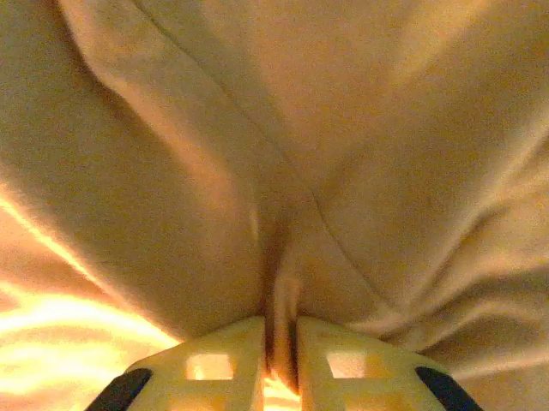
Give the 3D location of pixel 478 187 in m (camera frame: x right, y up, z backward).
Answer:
(0.049, 0.005, -0.081)

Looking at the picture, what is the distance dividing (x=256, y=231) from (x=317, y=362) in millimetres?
36

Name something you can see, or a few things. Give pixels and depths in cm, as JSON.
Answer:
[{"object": "fabric", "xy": [257, 128], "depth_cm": 8.0}]

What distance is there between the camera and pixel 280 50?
0.239ft

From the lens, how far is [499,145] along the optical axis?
3.05 inches

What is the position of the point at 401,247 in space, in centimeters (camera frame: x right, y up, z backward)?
(3.3, -1.0, -8.9)

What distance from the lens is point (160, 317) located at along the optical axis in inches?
3.52

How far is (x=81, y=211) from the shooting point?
0.080 metres

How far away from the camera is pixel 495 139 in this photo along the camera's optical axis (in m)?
0.078

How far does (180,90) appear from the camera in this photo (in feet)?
0.245

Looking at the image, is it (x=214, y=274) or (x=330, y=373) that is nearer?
(x=330, y=373)

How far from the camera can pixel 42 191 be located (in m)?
0.075

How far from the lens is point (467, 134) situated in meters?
0.080

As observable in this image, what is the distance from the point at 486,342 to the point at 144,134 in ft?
0.367

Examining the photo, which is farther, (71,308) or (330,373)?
(71,308)

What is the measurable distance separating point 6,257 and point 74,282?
19 millimetres

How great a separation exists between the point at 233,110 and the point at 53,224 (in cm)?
5.0
